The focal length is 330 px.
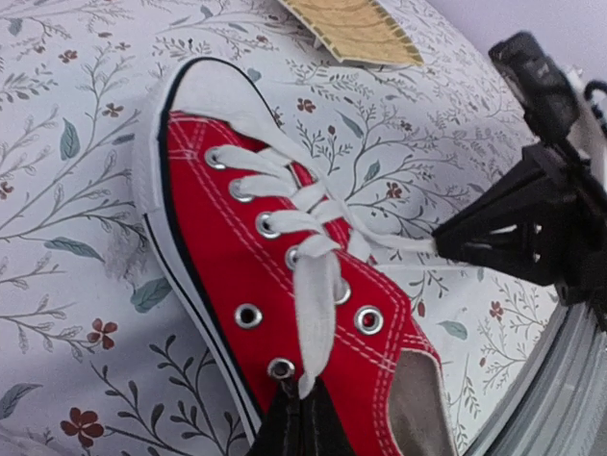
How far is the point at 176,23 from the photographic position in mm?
242

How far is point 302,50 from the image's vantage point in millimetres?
286

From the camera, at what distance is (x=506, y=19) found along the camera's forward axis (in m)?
0.513

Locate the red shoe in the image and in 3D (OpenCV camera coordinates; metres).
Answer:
(284, 276), at (-0.006, 0.016, 0.107)

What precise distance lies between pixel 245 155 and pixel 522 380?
270 mm

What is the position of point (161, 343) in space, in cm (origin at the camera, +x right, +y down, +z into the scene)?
(-6.7, 5.5, 13.8)

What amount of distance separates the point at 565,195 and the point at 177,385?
21.1 centimetres

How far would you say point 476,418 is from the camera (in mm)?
180

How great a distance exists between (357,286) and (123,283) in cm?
11.2

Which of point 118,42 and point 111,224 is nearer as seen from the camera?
point 111,224

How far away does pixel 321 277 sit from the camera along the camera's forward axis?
4.02 inches

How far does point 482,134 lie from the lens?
14.11 inches

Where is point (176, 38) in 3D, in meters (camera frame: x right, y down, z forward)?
(-0.108, -0.161, 0.232)

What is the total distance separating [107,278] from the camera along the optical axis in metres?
0.140

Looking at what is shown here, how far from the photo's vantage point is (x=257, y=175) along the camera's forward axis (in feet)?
0.426

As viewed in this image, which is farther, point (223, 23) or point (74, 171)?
point (223, 23)

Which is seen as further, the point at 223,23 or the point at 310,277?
the point at 223,23

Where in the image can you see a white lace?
(316, 305)

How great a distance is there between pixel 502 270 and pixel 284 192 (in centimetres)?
14.2
